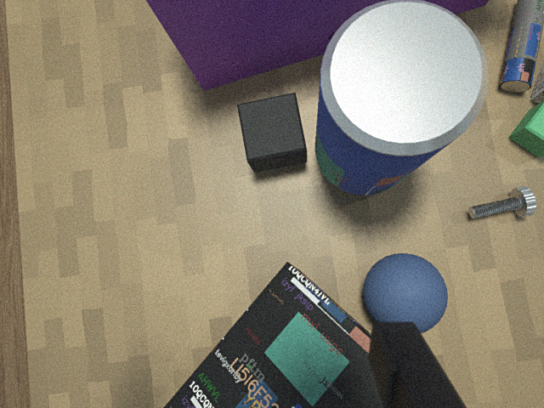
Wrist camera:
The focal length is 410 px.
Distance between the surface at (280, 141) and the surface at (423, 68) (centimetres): 10.5
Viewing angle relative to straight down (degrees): 8
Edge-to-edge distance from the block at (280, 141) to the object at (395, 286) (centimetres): 8.0
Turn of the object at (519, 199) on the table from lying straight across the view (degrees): 12
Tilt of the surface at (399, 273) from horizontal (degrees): 38
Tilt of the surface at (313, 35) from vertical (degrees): 0
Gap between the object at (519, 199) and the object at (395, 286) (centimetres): 4.4
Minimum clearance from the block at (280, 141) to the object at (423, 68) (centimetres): 0.7
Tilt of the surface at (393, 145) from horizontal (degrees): 44
